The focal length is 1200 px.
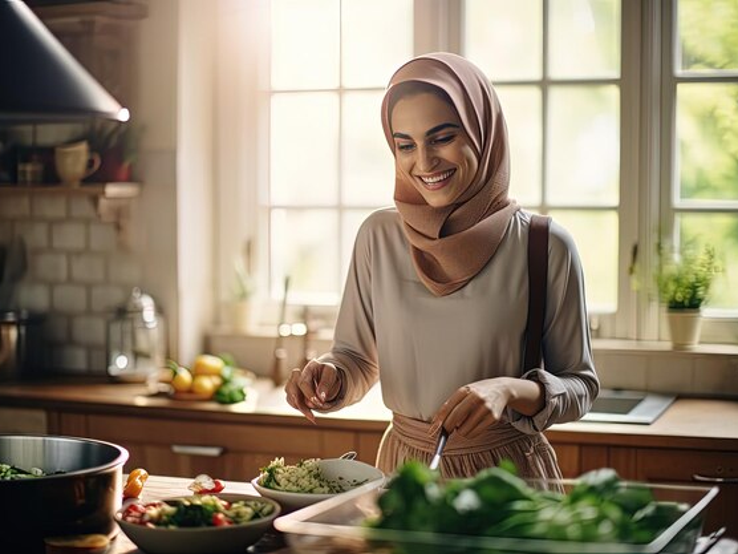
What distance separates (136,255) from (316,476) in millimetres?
2199

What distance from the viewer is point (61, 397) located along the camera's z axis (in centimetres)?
392

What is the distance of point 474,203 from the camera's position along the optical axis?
2.60 m

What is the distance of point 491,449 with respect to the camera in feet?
8.27

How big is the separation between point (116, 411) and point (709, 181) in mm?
2089

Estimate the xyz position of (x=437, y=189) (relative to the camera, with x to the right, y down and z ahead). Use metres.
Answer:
(0.14, -0.19, 2.56)

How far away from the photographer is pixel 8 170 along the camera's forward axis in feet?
14.1

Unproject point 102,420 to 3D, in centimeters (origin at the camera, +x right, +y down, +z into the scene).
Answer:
(-86, 47, 389)

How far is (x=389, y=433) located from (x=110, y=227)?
199 cm

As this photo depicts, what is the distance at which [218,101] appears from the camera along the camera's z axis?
4449 mm

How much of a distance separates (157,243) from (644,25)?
6.00 feet

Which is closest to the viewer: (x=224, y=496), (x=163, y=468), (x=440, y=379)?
(x=224, y=496)

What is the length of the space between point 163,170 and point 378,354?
6.07 feet

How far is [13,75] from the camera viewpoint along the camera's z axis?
2305mm

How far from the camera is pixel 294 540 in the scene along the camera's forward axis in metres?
1.81

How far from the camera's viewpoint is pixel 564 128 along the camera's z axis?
410cm

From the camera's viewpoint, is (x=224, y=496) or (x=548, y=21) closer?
(x=224, y=496)

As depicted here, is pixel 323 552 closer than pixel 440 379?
Yes

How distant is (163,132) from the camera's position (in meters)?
4.23

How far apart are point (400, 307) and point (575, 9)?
1.84 m

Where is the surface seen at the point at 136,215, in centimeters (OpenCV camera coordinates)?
(-83, -22, 427)

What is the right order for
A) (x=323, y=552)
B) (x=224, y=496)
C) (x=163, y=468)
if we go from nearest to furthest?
1. (x=323, y=552)
2. (x=224, y=496)
3. (x=163, y=468)

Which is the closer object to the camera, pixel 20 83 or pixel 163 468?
pixel 20 83
